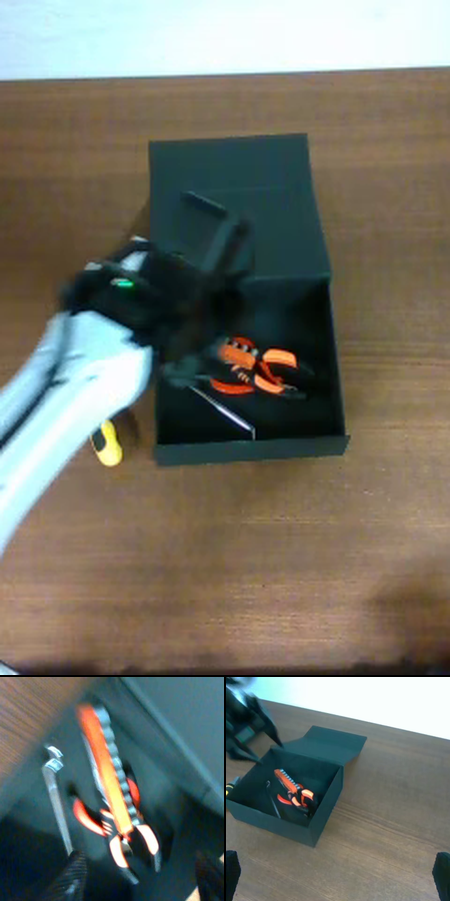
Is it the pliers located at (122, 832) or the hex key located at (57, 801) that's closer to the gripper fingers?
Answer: The pliers is closer.
